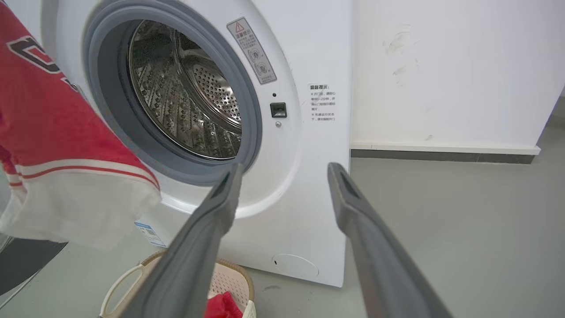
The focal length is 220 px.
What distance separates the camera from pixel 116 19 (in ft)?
1.004

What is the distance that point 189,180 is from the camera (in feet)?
1.559

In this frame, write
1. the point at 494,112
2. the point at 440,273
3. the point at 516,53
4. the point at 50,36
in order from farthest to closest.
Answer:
the point at 494,112, the point at 516,53, the point at 440,273, the point at 50,36

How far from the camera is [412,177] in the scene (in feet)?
2.764

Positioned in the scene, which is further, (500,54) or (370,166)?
(370,166)

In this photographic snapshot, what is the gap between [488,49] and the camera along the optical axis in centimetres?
64.0

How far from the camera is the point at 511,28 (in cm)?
59.3

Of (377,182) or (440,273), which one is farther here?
(377,182)

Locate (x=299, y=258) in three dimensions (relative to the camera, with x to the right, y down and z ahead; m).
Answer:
(0.043, 0.236, 0.495)

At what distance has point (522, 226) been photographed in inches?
23.52

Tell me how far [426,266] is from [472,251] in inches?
5.82

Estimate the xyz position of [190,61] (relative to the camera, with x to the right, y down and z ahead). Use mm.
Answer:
(-306, -315, 724)

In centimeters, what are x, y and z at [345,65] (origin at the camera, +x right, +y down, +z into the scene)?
(7.1, -10.0, 24.0)

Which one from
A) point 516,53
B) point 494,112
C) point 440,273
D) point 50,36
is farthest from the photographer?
point 494,112

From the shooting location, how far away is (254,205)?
45.0 centimetres

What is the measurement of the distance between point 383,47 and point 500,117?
484 mm

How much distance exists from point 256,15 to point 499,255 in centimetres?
80.7

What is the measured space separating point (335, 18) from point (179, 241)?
0.240 m

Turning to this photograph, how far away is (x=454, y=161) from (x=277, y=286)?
841 mm

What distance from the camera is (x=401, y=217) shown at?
0.698 metres

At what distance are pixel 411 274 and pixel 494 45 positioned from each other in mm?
919

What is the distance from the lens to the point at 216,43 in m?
0.283

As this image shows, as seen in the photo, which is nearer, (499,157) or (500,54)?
(500,54)
